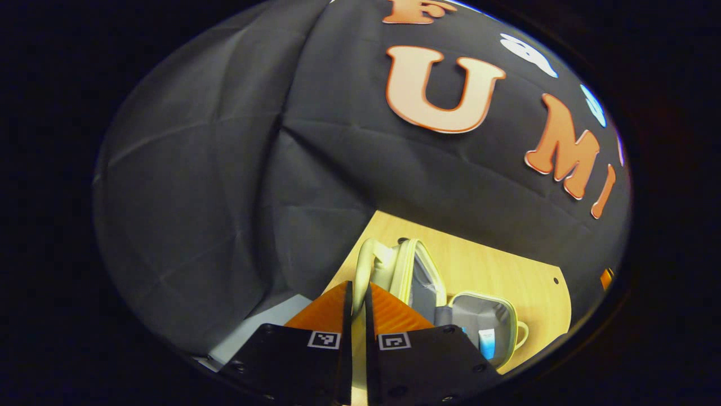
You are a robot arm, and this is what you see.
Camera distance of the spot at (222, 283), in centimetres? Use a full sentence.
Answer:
From the lens, the spot at (222, 283) is about 46.6cm away.
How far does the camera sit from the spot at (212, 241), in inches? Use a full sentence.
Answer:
The spot at (212, 241) appears at a camera distance of 16.8in.
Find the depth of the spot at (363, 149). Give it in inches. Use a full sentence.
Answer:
The camera sees the spot at (363, 149) at a depth of 23.7in.
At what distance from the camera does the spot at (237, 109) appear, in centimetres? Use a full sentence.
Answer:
The spot at (237, 109) sits 37.1cm from the camera.
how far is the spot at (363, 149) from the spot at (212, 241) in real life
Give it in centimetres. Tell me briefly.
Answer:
Straight-line distance, the spot at (212, 241) to the spot at (363, 149): 62.9cm.
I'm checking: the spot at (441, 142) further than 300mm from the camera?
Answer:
yes
